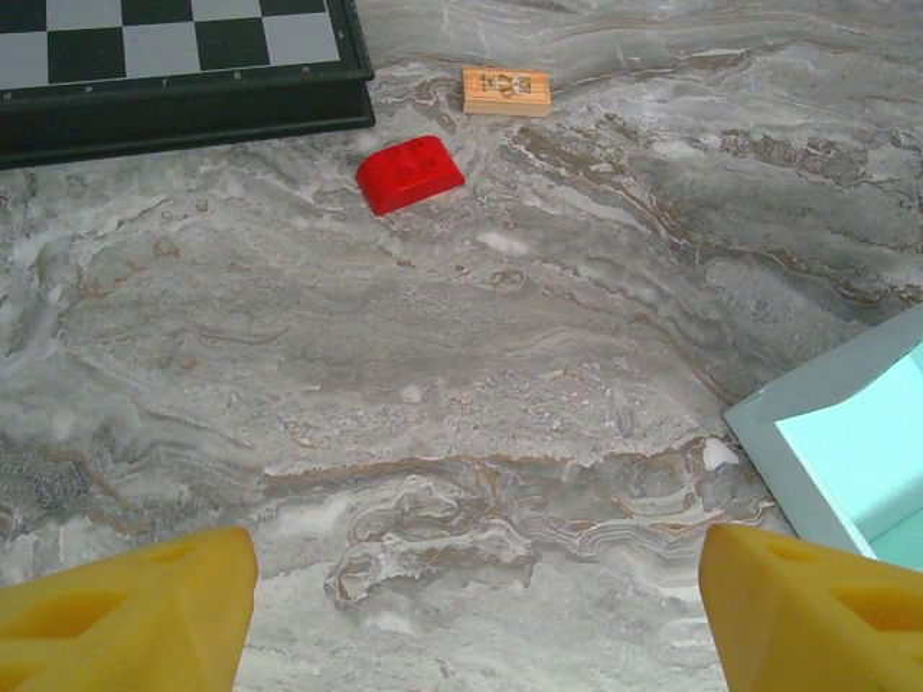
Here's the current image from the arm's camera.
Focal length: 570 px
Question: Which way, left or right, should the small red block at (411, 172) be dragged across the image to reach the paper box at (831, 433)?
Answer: right

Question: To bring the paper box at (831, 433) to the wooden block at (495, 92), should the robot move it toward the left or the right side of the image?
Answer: left

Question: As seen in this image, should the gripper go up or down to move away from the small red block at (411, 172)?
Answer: down

